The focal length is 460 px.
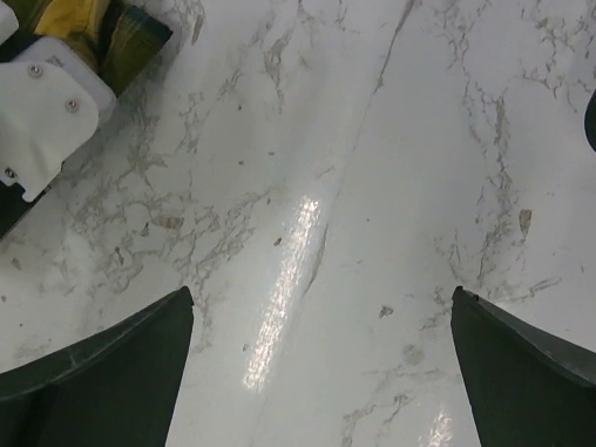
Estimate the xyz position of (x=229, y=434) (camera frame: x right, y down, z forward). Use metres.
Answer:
(-0.049, 0.153, 0.329)

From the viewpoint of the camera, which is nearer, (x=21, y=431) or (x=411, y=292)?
(x=21, y=431)

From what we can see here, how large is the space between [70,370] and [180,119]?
0.271m

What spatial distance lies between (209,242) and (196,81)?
11.3 centimetres

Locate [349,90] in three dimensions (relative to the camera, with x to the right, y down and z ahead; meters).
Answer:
(0.033, -0.085, 0.294)

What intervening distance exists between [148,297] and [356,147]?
0.189 meters

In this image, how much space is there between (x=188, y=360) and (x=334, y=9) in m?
0.262

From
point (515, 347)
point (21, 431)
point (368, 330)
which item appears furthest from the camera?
point (368, 330)

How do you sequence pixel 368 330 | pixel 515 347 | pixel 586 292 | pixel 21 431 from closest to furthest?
1. pixel 21 431
2. pixel 515 347
3. pixel 586 292
4. pixel 368 330

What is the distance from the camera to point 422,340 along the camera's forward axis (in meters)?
0.282

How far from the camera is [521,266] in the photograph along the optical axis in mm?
263

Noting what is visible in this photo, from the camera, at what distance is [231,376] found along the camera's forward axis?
327 millimetres

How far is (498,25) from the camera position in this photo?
10.39 inches

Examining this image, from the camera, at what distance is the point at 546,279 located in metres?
0.258

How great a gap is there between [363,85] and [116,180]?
7.69 inches

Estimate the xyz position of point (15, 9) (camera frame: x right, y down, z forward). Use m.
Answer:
(-0.193, -0.146, 0.328)

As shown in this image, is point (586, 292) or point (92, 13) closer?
point (586, 292)

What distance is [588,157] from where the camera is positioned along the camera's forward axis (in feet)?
0.819

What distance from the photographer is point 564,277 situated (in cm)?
25.5

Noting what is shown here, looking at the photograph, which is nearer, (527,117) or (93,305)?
(527,117)

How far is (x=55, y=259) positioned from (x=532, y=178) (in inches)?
13.88

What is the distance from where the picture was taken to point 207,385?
333mm

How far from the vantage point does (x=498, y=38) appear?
0.866ft
